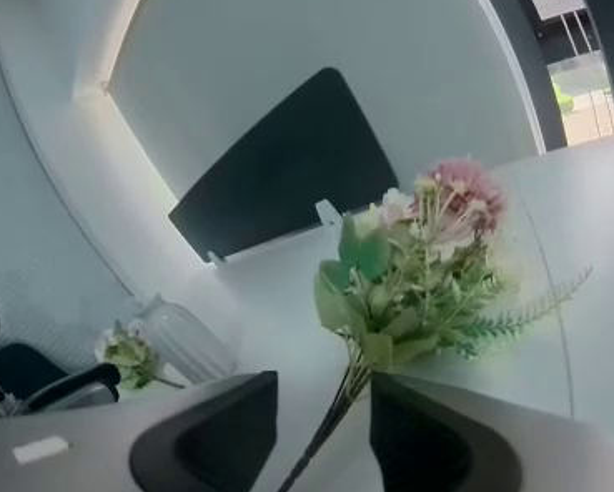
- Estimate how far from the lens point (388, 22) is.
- 36.5 centimeters
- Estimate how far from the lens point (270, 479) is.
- 13.4 centimeters
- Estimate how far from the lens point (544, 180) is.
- 21.7 centimeters
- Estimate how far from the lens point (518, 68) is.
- 30.6 centimeters
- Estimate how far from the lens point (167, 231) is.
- 104.6 centimeters
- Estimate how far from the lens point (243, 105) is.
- 62.2 centimeters
